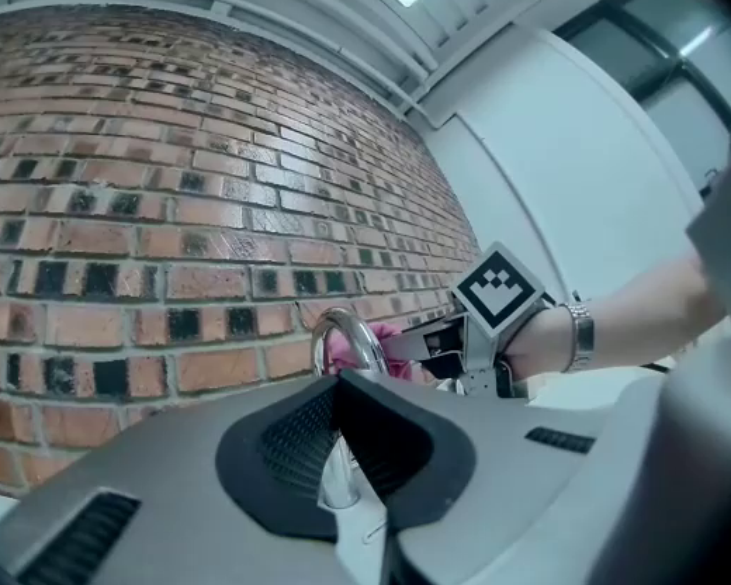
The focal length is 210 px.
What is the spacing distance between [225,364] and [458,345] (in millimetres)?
287

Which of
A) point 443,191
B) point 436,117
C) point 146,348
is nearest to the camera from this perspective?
point 146,348

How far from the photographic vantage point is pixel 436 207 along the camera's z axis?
3.358 feet

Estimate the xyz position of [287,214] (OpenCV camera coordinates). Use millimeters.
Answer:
(-154, -155, 383)

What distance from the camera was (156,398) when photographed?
0.170 metres

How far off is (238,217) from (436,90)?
7.086 feet

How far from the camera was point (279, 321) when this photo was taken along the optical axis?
31.5cm

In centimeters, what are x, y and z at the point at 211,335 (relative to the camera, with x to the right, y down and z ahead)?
(-20.3, 6.3, 23.9)

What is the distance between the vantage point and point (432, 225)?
88.3 cm

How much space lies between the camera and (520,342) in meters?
0.188

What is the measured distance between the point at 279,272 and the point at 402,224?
1.625 feet

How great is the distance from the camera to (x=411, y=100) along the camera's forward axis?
130.5cm

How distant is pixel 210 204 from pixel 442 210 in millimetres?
1093

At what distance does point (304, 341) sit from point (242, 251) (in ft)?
0.589

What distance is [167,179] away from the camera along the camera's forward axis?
0.226 m

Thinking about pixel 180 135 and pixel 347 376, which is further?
pixel 180 135

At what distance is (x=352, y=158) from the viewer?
62.7 cm

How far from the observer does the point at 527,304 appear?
0.170 meters

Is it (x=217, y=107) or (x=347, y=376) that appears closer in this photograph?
(x=347, y=376)

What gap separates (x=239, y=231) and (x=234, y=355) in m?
0.199

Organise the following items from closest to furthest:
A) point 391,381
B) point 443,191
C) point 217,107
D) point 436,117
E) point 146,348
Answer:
point 391,381 < point 146,348 < point 217,107 < point 443,191 < point 436,117

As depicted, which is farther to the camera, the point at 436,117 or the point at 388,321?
the point at 436,117

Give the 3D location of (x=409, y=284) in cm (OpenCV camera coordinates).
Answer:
(12.6, -2.1, 60.3)
